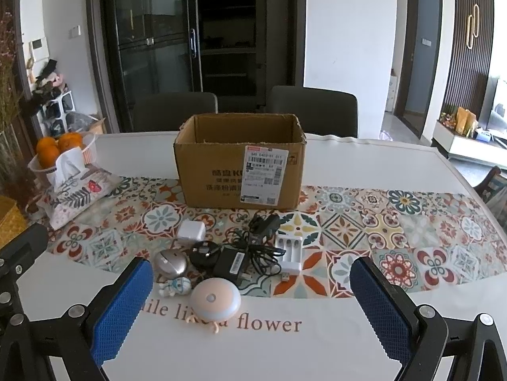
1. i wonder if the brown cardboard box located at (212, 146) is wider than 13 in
No
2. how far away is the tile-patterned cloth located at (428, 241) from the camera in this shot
Approx. 16.2 in
